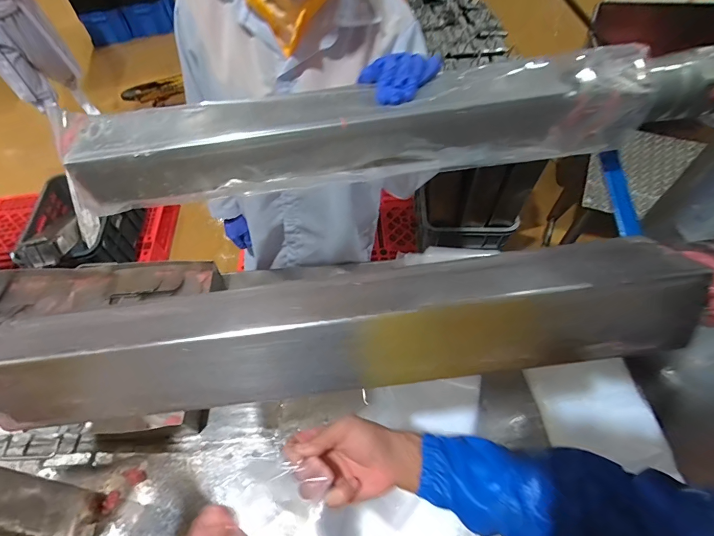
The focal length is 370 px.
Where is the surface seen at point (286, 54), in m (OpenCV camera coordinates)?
(-0.119, -0.353, 0.624)

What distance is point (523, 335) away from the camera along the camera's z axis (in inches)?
12.22

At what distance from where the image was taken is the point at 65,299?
35.38 inches

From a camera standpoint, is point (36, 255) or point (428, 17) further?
point (428, 17)

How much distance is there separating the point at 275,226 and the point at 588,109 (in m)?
0.652

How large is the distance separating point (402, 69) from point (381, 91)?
0.111 ft

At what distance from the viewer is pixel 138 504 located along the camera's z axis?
68.6 cm

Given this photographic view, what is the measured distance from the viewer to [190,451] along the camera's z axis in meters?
0.742

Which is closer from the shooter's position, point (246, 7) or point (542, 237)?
point (246, 7)

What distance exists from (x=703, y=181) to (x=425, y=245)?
3.232 ft

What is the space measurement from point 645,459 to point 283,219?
852mm

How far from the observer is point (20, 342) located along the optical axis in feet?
0.998

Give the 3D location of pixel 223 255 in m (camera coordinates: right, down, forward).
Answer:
(-0.688, -0.062, 1.873)

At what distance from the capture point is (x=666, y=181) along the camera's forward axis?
130.0 cm

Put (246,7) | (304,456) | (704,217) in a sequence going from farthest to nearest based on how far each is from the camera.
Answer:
(246,7) > (704,217) > (304,456)

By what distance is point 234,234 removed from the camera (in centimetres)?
102.5

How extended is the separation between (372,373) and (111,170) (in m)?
0.396

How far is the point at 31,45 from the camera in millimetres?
1934

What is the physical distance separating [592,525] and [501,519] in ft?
0.262

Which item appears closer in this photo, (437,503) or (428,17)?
(437,503)

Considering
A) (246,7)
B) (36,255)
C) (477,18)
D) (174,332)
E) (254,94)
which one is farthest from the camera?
(477,18)

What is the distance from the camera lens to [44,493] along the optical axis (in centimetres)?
57.2

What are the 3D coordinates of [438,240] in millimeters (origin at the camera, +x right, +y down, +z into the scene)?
(299, -100, 1425)
